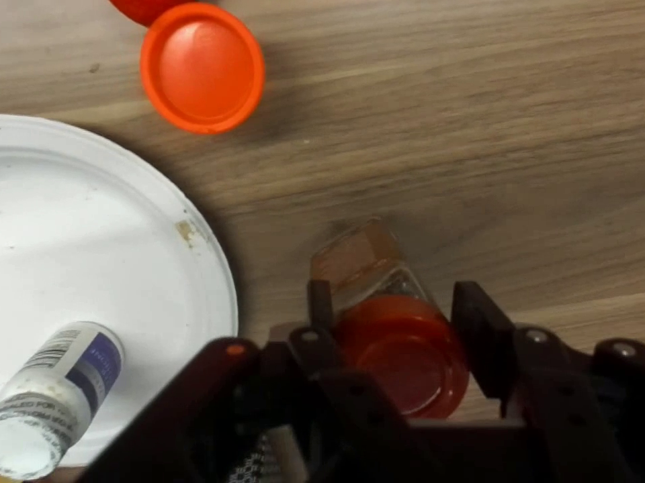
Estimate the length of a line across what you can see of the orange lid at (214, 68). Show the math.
Actual size ≈ 5.0 cm
Edge pixels: (140, 68), (264, 68)
Size in pixels = 264 - 140 = 124 px
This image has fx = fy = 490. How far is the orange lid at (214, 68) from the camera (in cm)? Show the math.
Depth = focal length × actual size / size in pixels = 490 × 5.0 / 124 = 19.8 cm
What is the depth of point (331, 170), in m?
0.272
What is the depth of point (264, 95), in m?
0.258
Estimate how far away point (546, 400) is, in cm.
9.4
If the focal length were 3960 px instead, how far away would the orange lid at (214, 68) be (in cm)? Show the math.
Depth = focal length × actual size / size in pixels = 3960 × 5.0 / 124 = 159.7 cm
